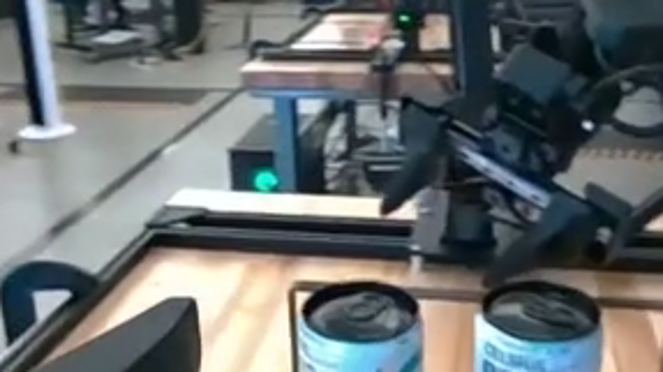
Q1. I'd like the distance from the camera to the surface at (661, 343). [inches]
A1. Roughly 25.3 in.

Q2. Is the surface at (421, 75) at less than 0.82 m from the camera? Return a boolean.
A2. False

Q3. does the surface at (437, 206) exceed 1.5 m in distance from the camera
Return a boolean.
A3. False

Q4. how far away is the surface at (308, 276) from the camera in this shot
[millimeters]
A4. Depth: 800 mm.

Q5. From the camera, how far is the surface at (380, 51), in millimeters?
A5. 1845 mm.

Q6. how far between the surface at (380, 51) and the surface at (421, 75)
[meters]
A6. Estimated: 0.189 m.

